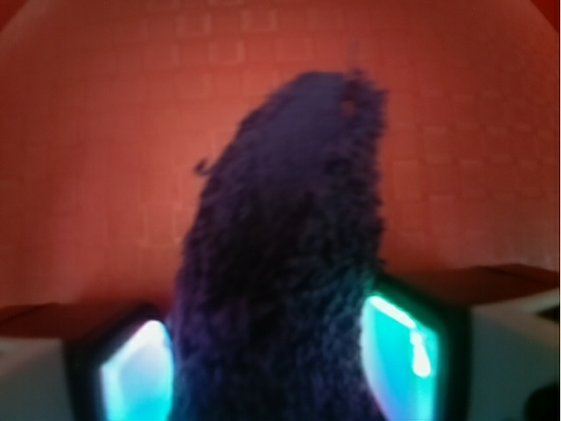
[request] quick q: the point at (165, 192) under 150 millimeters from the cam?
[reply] yes
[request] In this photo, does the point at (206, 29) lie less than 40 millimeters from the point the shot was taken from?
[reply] no
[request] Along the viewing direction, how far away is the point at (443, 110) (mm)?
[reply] 81 millimeters or so.
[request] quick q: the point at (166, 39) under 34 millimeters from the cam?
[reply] no
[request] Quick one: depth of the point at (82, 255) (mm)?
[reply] It's 82 millimeters away.
